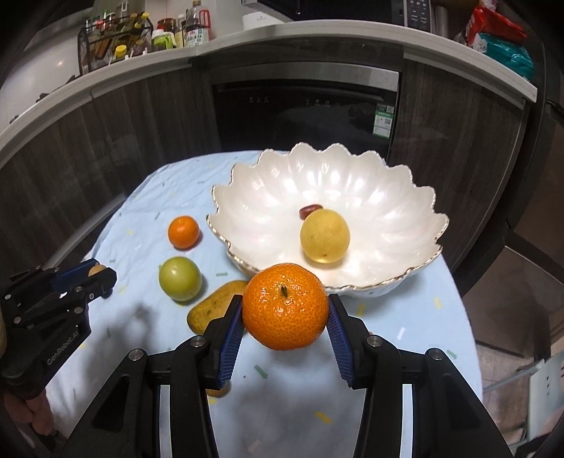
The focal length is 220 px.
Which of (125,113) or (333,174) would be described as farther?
(125,113)

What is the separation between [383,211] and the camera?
0.294 meters

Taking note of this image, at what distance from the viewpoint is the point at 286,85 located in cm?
47.4

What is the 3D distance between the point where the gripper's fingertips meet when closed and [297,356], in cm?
8.1

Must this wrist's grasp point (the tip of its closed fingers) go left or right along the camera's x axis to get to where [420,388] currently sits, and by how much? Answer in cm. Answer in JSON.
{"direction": "right", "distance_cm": 4.8}

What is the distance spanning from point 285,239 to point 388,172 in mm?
193

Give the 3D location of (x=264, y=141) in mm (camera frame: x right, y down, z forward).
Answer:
(-67, -329, 644)

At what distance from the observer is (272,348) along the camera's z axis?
0.100 m

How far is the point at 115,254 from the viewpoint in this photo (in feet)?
0.873

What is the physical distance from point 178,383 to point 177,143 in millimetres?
762

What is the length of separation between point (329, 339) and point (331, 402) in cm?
6.1

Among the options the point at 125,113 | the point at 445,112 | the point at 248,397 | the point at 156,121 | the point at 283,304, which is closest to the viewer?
the point at 283,304

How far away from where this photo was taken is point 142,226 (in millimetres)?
308

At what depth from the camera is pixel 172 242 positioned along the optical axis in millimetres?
262

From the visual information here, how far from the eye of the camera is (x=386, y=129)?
0.430 metres

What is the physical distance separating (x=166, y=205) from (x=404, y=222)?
0.385m

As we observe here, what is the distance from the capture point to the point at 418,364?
6.2cm

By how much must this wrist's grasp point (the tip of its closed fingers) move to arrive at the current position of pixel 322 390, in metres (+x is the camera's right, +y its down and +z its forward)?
(0.030, 0.088, 0.023)

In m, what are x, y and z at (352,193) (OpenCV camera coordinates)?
(0.108, -0.079, 0.330)

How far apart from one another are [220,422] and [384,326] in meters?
0.178

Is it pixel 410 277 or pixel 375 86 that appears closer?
pixel 410 277

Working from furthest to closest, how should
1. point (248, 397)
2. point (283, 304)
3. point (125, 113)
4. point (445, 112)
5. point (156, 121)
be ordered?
point (156, 121) → point (125, 113) → point (445, 112) → point (248, 397) → point (283, 304)

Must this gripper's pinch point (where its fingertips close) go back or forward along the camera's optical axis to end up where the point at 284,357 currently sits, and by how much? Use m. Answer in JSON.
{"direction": "forward", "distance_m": 0.047}

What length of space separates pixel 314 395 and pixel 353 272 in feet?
0.442

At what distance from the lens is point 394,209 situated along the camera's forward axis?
28.3 centimetres

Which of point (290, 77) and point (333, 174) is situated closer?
point (333, 174)

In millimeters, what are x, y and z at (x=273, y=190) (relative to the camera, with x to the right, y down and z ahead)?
(-19, -80, 327)
